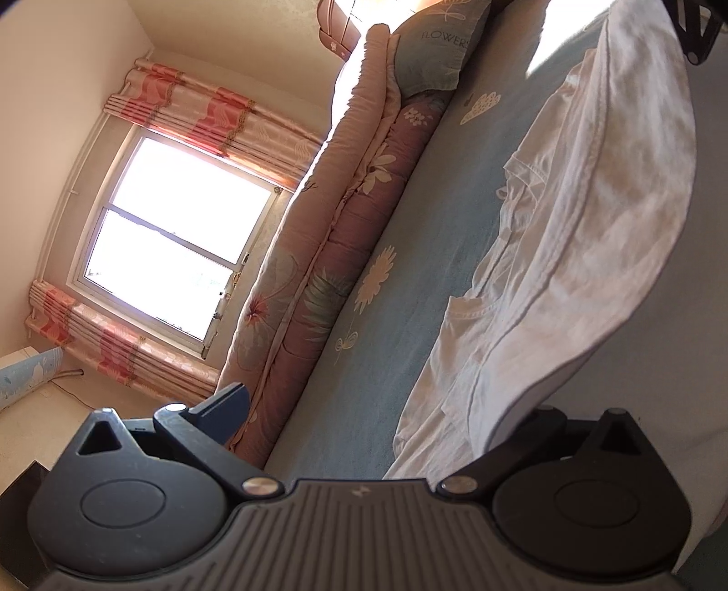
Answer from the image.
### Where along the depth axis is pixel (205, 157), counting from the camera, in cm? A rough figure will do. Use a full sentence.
The camera is separated from pixel (205, 157) by 212 centimeters.

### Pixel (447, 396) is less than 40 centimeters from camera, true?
yes

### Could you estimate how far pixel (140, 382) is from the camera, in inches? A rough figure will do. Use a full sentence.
Measured from the camera, pixel (140, 382) is 82 inches away.

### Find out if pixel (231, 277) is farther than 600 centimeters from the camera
no

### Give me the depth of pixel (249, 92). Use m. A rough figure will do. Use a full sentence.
Pixel (249, 92) sits 2.04 meters from the camera.

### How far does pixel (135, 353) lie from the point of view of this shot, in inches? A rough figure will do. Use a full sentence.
Looking through the camera, pixel (135, 353) is about 79 inches away.

